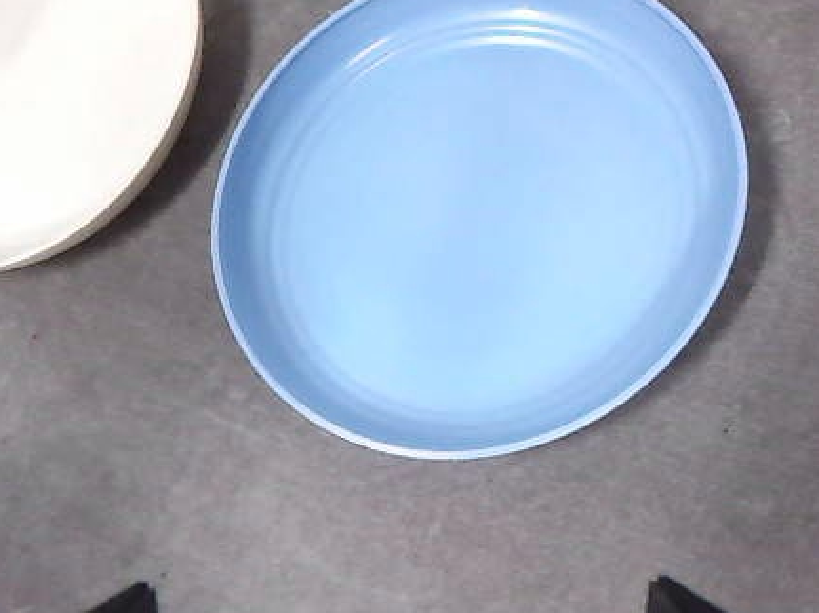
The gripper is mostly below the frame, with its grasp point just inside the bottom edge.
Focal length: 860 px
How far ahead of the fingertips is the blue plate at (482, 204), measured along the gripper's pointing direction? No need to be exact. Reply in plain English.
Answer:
Depth-wise, along the approach, the blue plate lies in front of the fingers by 241 millimeters.
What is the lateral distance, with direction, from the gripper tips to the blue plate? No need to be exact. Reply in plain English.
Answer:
The sideways correction needed to align the end effector with the blue plate is 32 millimeters to the right.
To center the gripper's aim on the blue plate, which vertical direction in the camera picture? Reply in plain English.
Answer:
In this camera frame, the fingers aim at the blue plate once they move up.
